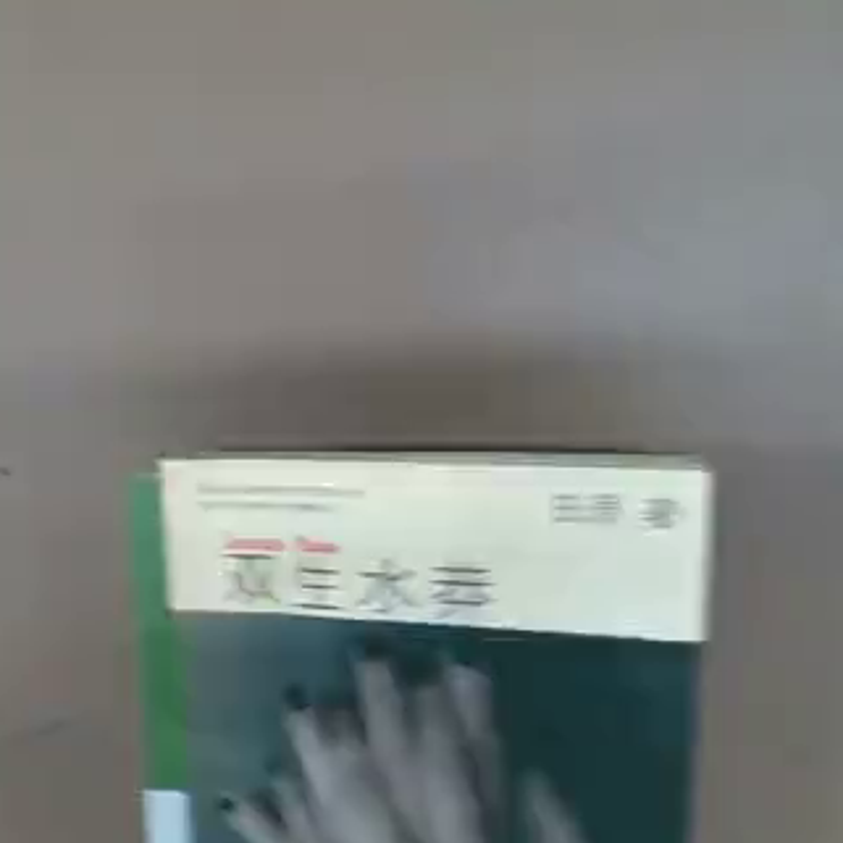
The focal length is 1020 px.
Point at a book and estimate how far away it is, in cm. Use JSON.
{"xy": [418, 660], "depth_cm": 31.7}
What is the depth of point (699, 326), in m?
0.332
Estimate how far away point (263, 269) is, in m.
0.363
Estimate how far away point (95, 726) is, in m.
0.415
